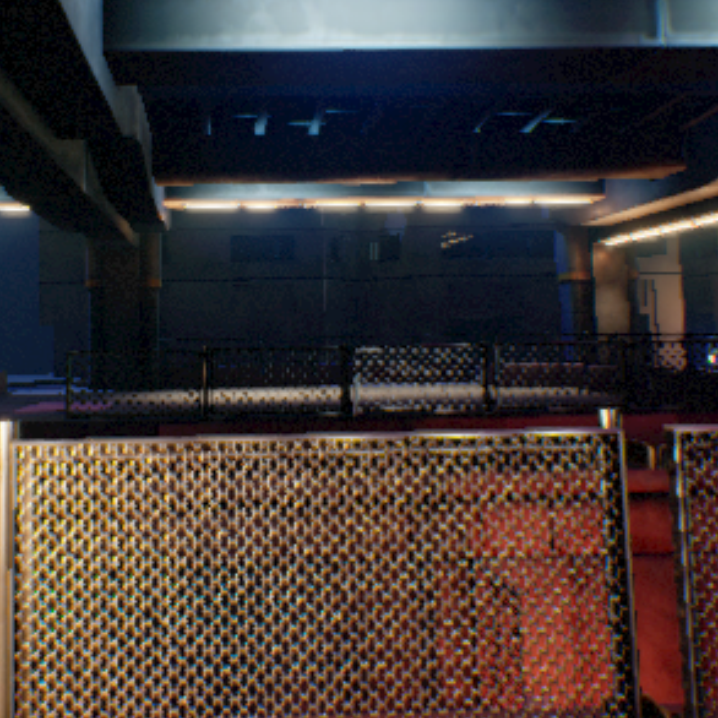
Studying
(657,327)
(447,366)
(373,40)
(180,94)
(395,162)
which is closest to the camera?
(373,40)

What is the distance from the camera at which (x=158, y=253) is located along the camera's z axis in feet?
112

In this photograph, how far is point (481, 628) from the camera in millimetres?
14395

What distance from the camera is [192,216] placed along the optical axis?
45.0 metres

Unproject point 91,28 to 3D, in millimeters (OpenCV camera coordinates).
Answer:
(-4420, -5498, 11855)

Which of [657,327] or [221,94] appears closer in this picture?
[221,94]

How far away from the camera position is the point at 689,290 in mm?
55993

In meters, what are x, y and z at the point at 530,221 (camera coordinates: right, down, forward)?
(9.99, -8.67, 48.76)

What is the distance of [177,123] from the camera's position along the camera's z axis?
2393 centimetres

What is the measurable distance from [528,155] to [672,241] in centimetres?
2729

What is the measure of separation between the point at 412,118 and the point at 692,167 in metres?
9.35

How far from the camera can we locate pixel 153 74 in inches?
579

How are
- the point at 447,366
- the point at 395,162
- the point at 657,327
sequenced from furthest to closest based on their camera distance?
the point at 657,327
the point at 447,366
the point at 395,162

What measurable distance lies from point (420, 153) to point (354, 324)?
23905mm

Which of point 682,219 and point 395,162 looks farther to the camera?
point 682,219

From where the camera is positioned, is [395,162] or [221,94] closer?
[221,94]

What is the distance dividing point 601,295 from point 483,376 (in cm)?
2485

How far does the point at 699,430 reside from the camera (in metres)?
3.10

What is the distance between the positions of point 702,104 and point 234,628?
21.5 meters

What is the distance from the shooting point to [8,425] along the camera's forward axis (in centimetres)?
282

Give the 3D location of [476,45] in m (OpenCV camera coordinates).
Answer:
(2.14, -5.96, 14.52)

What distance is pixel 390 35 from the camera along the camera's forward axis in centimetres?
1422

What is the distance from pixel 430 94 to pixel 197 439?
69.7 ft
